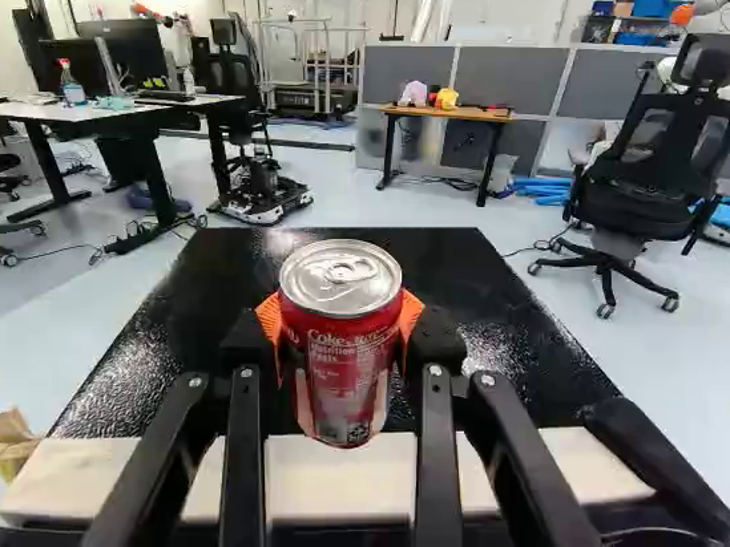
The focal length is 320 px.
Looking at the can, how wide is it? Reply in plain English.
Somewhere near 4.6 centimetres.
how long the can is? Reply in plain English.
That's around 11.2 centimetres.
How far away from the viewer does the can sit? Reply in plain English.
That's 13.7 centimetres.
